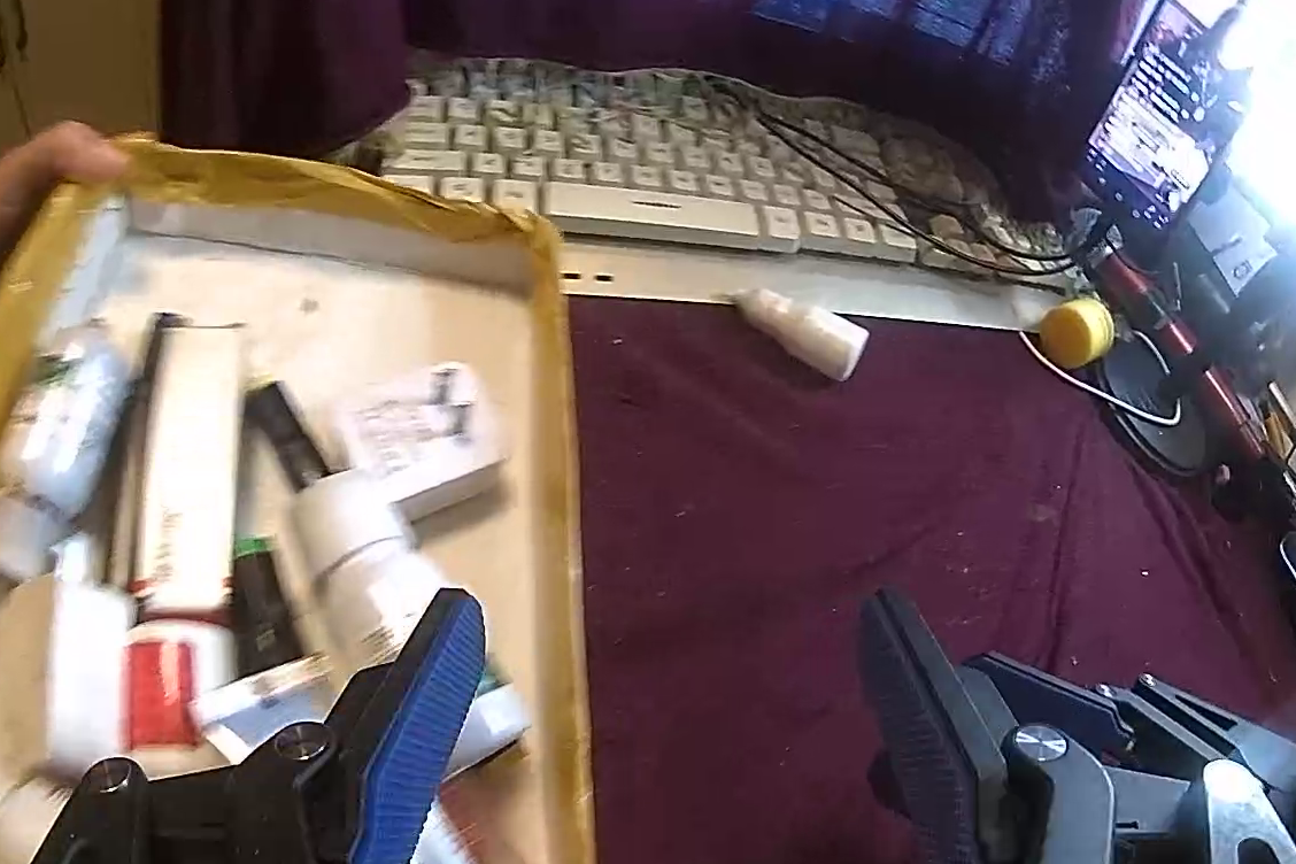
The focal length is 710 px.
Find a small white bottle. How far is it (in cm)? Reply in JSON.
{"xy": [805, 334], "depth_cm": 31.0}
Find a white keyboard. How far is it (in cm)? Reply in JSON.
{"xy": [662, 185], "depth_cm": 33.6}
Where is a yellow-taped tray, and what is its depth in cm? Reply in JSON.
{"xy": [561, 380], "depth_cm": 23.5}
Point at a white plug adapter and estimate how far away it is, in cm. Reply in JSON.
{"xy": [423, 438], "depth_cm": 21.7}
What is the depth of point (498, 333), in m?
0.28
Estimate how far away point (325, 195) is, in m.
0.24
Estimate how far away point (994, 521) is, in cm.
29.8
